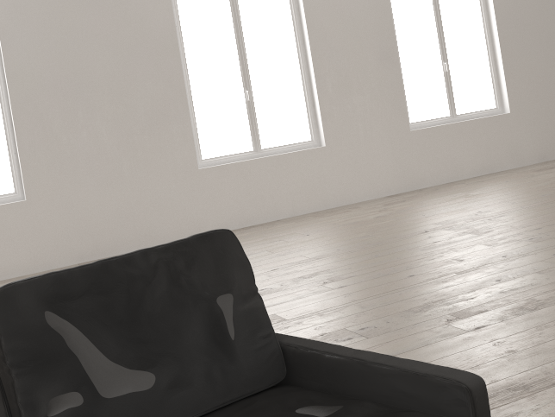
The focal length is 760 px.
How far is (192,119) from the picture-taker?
9.51 metres

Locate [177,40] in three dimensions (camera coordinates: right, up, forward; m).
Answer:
(-1.24, 2.07, 9.25)

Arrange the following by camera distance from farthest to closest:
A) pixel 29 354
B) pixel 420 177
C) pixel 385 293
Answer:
pixel 420 177 → pixel 385 293 → pixel 29 354

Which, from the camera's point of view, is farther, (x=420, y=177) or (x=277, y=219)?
(x=420, y=177)

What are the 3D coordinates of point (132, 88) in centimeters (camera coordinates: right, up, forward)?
(-174, 144, 907)

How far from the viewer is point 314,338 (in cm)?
451

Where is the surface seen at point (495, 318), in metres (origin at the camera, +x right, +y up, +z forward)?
(1.21, -0.60, 4.31)

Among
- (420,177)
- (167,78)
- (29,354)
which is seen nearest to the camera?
(29,354)

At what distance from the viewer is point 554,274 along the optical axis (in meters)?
5.01

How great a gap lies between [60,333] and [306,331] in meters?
2.73

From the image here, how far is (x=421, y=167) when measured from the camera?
10.7m

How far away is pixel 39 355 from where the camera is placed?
6.65 ft

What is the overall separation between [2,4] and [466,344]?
266 inches

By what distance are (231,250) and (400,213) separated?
6.44 m

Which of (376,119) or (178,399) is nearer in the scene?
(178,399)

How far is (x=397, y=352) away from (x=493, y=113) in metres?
8.07

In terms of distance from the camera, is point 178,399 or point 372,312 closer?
point 178,399

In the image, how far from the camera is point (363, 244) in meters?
7.17

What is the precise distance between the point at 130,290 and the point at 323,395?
2.04ft

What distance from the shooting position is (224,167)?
957cm

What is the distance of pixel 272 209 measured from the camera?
32.3 feet

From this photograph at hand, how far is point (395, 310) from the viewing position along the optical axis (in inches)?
189

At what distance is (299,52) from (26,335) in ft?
27.6
